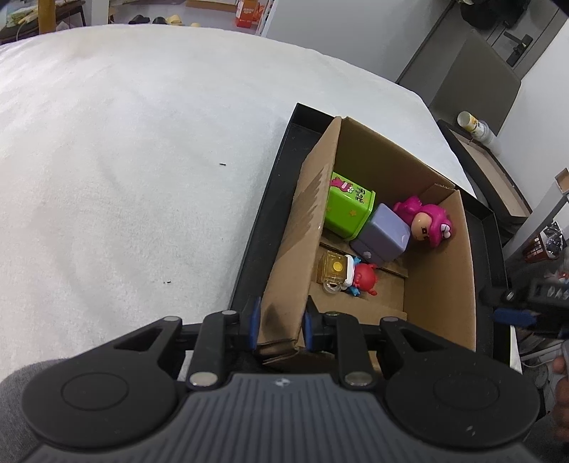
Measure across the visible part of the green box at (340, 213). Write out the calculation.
Actual span ≈ 4.8 cm
Opposite edges: (332, 231), (355, 184)
Span in pixels = √((355 − 332)² + (231 − 184)²) = 52 px
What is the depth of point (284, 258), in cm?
17.6
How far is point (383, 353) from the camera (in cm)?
8.3
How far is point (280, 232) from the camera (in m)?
0.24
